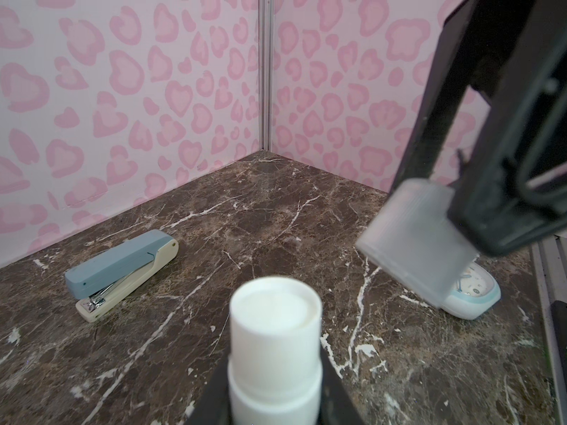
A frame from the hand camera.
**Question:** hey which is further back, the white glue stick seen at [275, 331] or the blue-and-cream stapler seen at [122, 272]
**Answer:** The blue-and-cream stapler

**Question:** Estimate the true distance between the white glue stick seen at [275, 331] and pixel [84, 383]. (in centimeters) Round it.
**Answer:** 34 cm

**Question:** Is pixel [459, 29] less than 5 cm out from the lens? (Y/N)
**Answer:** N

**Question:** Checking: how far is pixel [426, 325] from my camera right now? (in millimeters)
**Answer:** 341 mm

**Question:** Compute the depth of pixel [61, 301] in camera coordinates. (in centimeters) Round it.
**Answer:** 33 cm

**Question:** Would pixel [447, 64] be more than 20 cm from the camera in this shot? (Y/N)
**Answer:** N

